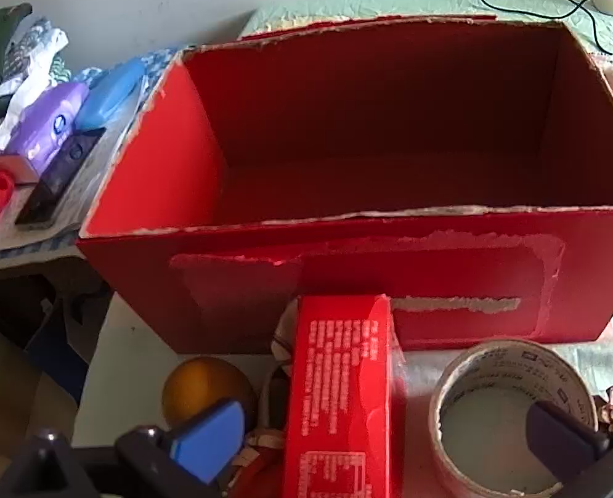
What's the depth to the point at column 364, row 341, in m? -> 0.205
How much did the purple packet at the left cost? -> The photo doesn't show a price for it, so I can't tell.
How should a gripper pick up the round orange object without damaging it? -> Close the fingers gently around its sides and lift slowly so it isn't squashed and doesn't roll away.
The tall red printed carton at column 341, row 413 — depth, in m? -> 0.187
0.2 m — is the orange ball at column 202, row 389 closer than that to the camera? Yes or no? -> no
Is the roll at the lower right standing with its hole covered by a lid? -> No, its hole is open.
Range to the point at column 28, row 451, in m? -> 0.080
